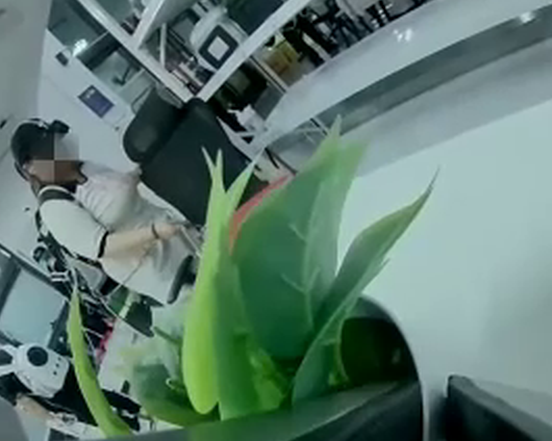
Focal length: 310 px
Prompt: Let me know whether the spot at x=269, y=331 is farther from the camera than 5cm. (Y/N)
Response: Y

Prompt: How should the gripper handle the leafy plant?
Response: Grip it gently low down near its base so the leaves don't bend or tear.

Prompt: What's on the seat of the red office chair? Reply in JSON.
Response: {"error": "no red office chair is visible; the chair is black"}

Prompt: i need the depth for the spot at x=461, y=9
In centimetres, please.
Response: 94cm

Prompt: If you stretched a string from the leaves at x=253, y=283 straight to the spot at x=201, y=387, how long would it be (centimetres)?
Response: 5cm

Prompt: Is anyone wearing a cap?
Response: Yes, the person on the left.

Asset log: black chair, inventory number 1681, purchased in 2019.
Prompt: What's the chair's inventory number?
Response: It's 1681.

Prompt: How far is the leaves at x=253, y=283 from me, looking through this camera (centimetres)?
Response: 12cm

